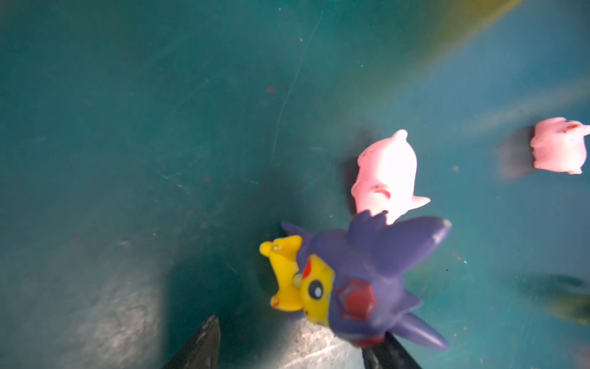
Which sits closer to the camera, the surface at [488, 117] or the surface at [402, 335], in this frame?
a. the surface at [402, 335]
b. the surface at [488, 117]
a
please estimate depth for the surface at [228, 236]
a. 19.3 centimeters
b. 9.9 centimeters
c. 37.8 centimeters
b
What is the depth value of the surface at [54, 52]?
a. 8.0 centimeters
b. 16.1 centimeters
a
